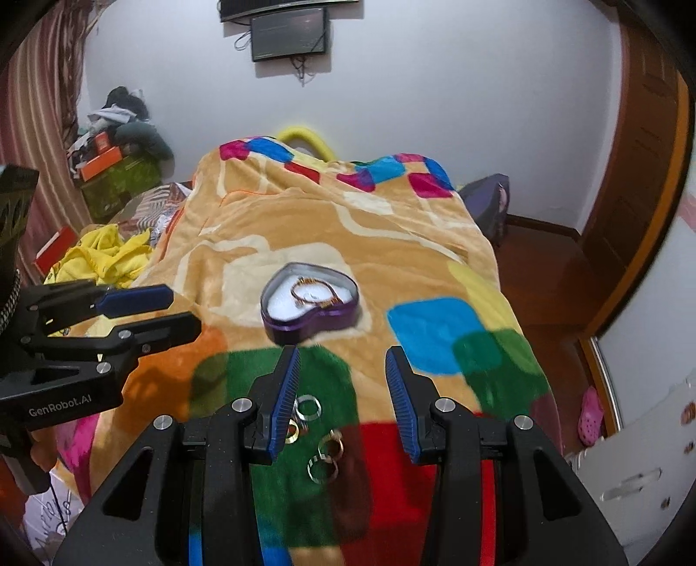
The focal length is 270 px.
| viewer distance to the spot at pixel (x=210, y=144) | 1.38 m |
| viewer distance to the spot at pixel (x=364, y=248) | 0.37 m |
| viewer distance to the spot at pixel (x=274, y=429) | 0.07 m |
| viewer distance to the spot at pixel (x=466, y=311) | 0.28 m |
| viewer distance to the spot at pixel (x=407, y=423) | 0.08 m |
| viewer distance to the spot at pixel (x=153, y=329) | 0.12 m |
